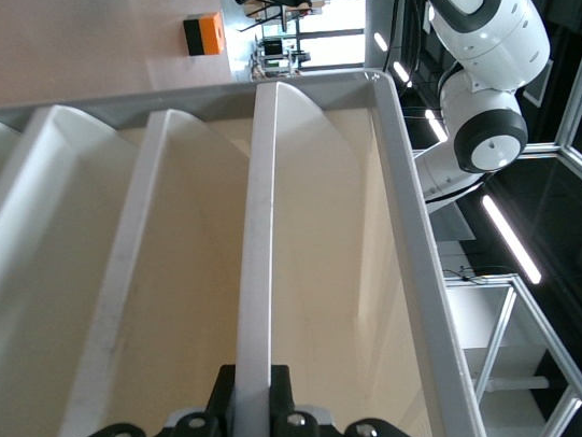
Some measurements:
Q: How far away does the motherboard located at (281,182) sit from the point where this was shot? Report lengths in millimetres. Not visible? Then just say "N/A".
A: N/A
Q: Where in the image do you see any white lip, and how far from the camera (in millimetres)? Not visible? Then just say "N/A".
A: (257,237), 172 millimetres
